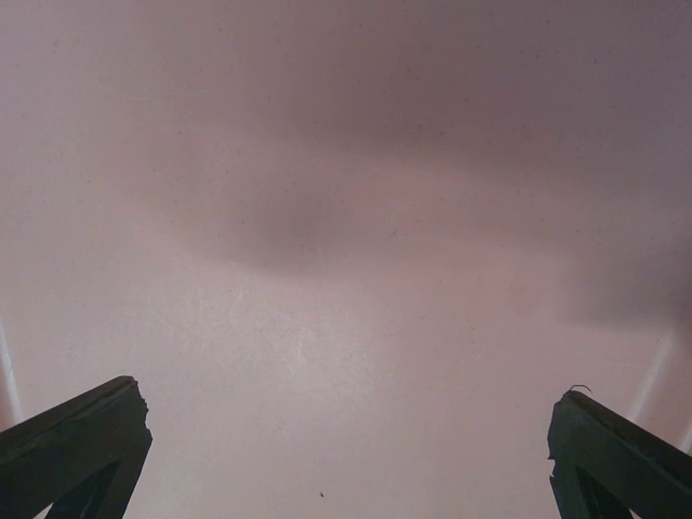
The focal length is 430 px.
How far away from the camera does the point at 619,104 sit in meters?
0.095

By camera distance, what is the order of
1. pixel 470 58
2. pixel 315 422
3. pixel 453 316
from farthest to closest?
pixel 315 422 → pixel 453 316 → pixel 470 58

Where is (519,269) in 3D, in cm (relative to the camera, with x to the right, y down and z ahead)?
(4.6, 0.3, 11.2)

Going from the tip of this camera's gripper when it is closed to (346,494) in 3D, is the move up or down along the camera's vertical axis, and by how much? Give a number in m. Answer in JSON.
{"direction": "down", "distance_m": 0.049}

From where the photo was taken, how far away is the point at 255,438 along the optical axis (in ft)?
0.479

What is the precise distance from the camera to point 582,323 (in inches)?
4.50

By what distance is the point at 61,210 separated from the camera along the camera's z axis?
127 millimetres

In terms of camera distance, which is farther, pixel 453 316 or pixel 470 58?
pixel 453 316

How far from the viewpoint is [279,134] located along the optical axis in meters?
0.109

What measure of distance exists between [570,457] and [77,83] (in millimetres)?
148

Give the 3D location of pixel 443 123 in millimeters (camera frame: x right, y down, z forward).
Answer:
(24, -33, 102)

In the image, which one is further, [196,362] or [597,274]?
[196,362]

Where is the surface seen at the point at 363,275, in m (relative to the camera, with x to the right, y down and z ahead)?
(0.005, 0.005, 0.119)

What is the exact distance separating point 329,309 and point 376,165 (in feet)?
0.144

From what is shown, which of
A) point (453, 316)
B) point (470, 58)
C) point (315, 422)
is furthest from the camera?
point (315, 422)

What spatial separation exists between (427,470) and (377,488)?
0.063ft

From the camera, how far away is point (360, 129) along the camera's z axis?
10.6cm

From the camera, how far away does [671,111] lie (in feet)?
0.309

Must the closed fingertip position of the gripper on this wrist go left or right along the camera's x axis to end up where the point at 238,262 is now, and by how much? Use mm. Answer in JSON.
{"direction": "left", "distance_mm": 33}

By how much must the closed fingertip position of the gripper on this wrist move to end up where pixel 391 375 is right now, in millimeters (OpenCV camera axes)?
(13, 2, 34)

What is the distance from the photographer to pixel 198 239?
0.404 ft

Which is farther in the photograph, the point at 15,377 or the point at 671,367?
the point at 15,377

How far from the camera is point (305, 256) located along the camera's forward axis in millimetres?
120

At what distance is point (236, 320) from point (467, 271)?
71 millimetres

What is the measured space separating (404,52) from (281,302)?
0.075 meters

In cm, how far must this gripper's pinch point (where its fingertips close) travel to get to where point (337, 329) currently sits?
3.4

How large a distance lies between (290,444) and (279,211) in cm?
8.2
